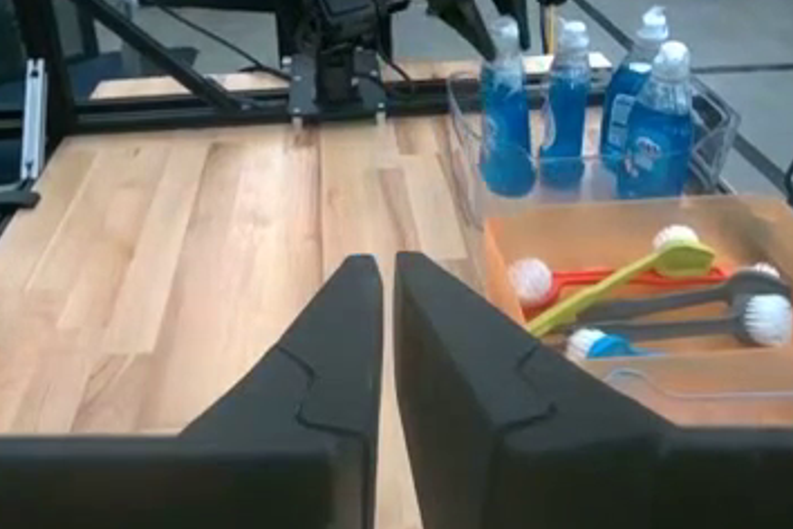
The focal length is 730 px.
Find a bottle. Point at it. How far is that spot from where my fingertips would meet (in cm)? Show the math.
Where the fingertips would meet: pixel (389, 285), depth ≈ 10.9 cm
Bottle: pixel (661, 119), depth ≈ 67.0 cm
Forward = object depth − fingertip depth = 67.0 − 10.9 = 56.1 cm
Right of the fingertips ≈ 30.6 cm
Down from the fingertips ≈ -5.7 cm
Total distance = √(forward² + right² + down²) = √(56.1² + 30.6² + (-5.7)²) = 64.2 cm
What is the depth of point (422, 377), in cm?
8.5
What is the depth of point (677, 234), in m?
0.607
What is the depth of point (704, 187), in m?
0.686
